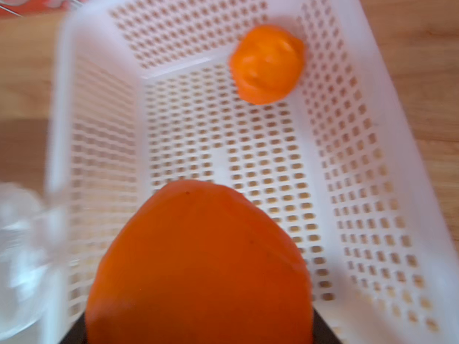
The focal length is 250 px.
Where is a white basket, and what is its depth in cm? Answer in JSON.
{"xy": [152, 118], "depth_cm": 32.3}
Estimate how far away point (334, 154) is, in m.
0.22
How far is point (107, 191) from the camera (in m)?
0.25
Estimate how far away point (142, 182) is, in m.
0.30
